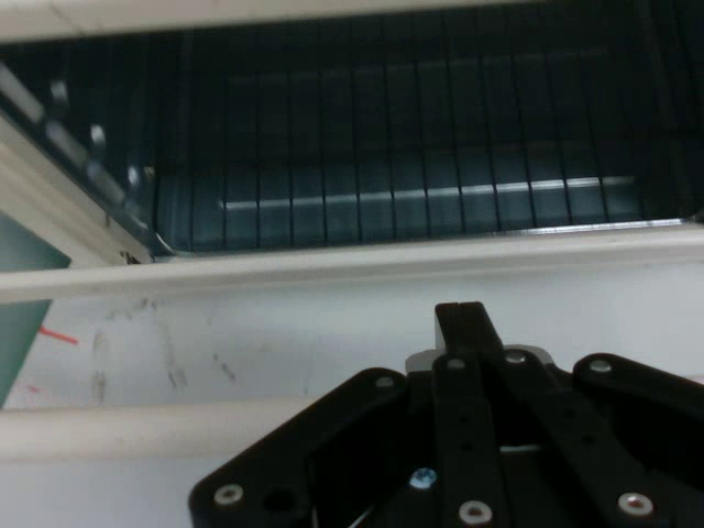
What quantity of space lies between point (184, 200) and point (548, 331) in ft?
0.92

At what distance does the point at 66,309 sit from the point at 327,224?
0.708 ft

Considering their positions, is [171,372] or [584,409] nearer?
[584,409]

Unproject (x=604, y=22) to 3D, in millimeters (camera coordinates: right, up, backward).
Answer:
(179, 171, -477)

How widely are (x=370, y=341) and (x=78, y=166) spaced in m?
0.23

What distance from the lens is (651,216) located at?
0.46 metres

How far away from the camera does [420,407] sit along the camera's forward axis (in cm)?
14.0

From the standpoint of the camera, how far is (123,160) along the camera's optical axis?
42.3 centimetres

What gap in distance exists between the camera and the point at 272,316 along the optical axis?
1.653 ft

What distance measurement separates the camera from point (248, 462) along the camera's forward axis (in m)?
0.12

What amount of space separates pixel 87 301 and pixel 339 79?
0.857ft

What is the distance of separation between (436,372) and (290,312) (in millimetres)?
367

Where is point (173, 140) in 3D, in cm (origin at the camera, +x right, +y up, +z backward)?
(-13.1, 9.0, -48.9)

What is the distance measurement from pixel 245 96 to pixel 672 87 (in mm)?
308

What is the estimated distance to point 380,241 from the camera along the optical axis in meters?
0.48

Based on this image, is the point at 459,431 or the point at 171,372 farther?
the point at 171,372

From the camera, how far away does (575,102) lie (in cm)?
48.4

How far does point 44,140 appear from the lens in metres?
0.33

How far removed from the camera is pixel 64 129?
351 millimetres

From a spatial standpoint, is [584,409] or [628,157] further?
[628,157]

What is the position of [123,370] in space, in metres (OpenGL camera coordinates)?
(-0.170, -0.080, -0.498)
